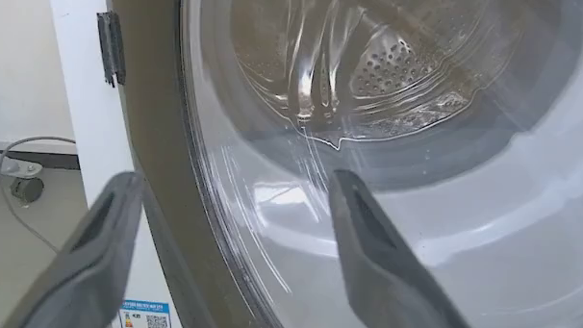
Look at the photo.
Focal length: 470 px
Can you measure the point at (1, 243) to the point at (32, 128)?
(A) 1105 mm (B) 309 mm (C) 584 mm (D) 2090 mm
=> (B) 309 mm
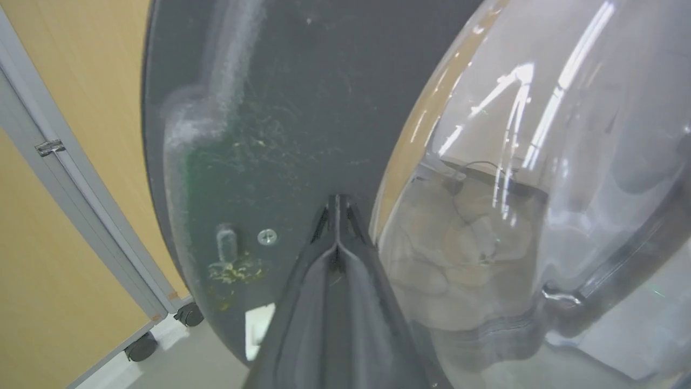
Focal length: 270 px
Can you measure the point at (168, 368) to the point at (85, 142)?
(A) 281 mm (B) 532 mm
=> (B) 532 mm
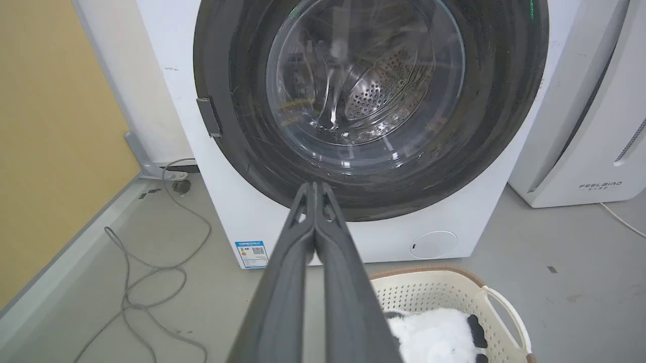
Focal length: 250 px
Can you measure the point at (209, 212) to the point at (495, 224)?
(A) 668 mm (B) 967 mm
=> (B) 967 mm
